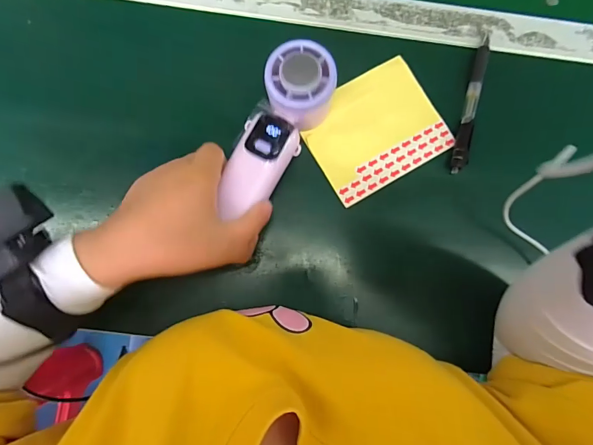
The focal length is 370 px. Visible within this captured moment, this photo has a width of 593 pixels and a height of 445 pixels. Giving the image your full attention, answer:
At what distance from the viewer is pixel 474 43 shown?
354 mm

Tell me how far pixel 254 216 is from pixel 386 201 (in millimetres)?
228

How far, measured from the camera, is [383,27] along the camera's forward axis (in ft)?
1.167

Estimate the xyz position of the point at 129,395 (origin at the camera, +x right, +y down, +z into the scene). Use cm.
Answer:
(-9.5, 9.8, 21.1)

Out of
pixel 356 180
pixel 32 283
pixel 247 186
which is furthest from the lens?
pixel 356 180

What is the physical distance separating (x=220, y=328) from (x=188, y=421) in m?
0.060

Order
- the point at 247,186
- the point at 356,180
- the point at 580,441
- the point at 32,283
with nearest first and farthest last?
the point at 580,441 < the point at 32,283 < the point at 247,186 < the point at 356,180

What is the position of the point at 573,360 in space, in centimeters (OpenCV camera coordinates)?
(15.9, 7.9, 21.5)

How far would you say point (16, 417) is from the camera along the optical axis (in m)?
0.223

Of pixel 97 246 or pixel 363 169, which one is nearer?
pixel 97 246

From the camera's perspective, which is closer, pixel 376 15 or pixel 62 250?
pixel 62 250

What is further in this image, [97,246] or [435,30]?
[435,30]

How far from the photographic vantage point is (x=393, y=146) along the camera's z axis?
34.1 centimetres

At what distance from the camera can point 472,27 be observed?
1.182ft

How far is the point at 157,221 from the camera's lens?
25.2cm

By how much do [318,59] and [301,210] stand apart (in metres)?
0.228

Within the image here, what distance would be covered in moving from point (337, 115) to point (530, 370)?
0.246 metres

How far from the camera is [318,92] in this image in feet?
0.948

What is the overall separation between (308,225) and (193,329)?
272 millimetres

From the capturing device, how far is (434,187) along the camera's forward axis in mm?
422

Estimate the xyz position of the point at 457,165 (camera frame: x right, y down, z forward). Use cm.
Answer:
(14.4, -5.1, 33.2)

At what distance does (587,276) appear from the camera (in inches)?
6.86

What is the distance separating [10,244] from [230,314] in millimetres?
139
